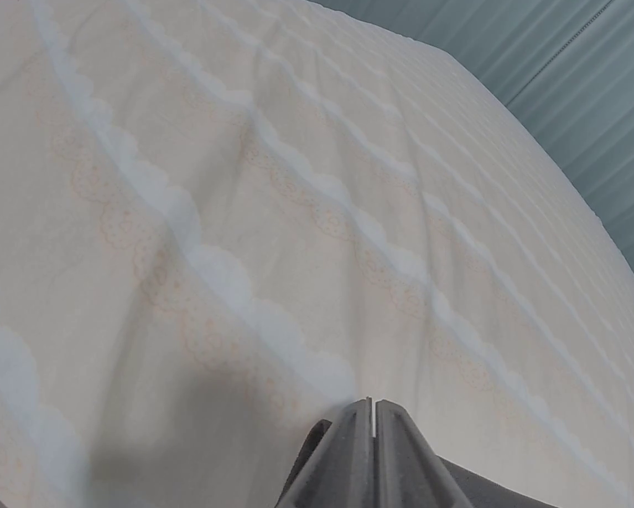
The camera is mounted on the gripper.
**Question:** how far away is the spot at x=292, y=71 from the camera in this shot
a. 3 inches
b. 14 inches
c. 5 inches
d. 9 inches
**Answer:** d. 9 inches

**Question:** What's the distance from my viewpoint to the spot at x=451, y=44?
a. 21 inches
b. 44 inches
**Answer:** b. 44 inches

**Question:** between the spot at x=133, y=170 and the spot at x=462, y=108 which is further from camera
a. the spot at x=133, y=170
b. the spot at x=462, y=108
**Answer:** b. the spot at x=462, y=108

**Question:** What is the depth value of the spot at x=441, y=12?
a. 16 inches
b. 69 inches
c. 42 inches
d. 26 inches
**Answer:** c. 42 inches

